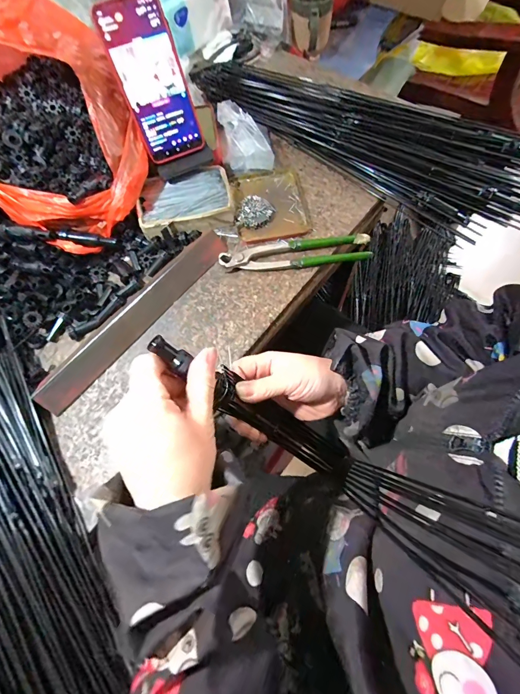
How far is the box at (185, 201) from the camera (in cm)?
46.7
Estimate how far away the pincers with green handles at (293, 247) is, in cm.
44.5
